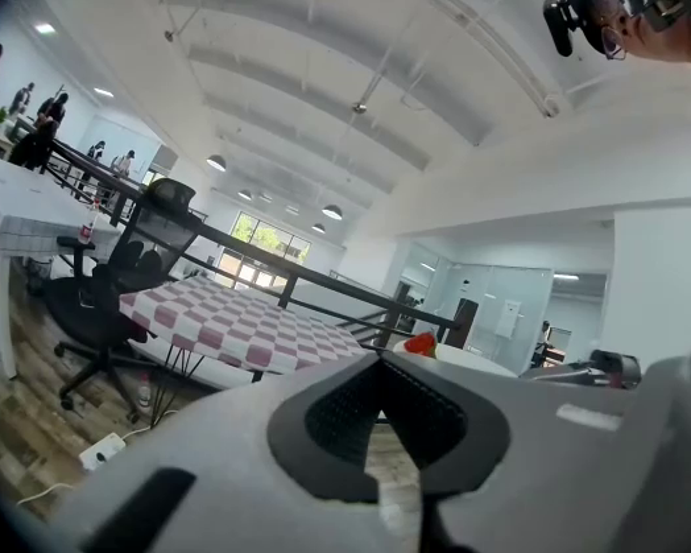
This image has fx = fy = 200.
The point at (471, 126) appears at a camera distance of 2232 mm.
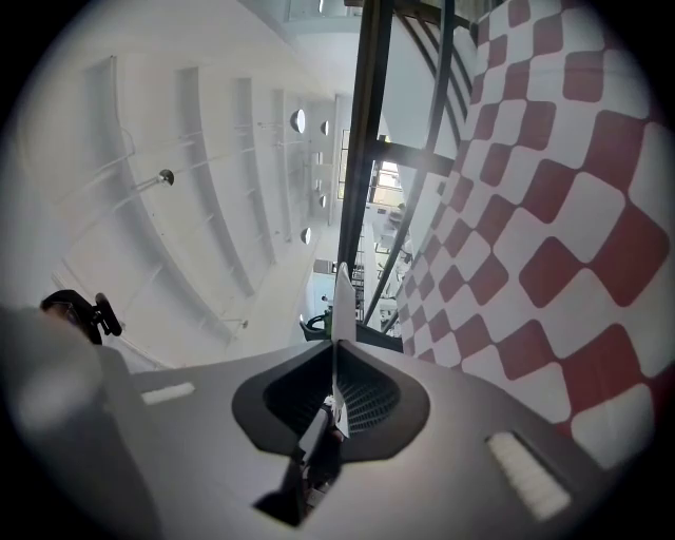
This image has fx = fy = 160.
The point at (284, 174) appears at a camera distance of 4713 mm.
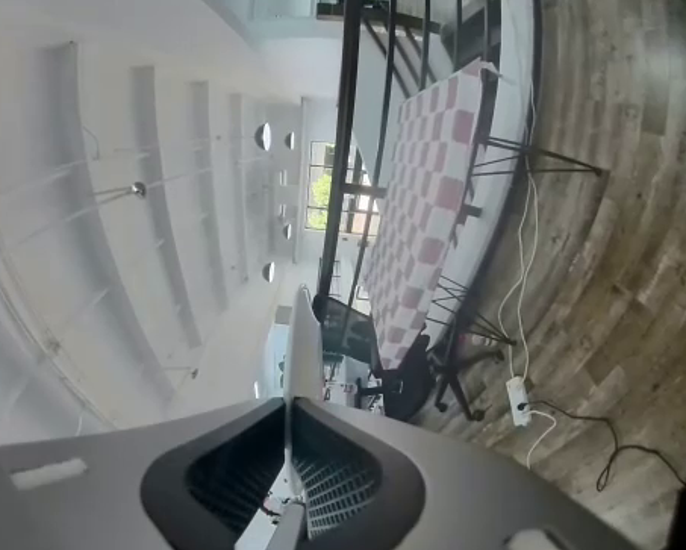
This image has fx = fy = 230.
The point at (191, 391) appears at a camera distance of 3622 mm.
